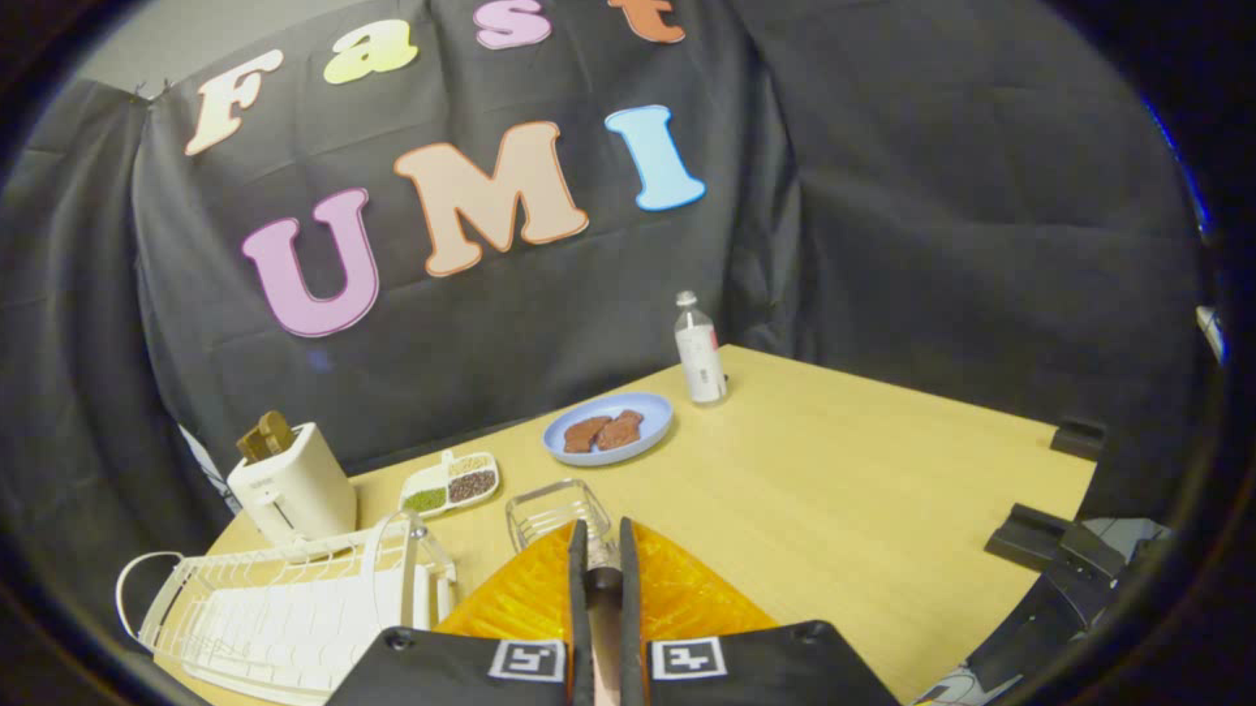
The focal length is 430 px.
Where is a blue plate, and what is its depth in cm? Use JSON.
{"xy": [641, 403], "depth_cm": 71.5}
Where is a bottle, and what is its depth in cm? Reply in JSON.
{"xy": [693, 327], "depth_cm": 64.4}
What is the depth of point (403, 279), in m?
0.808
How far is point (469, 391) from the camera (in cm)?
90.4
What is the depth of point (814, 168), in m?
0.952
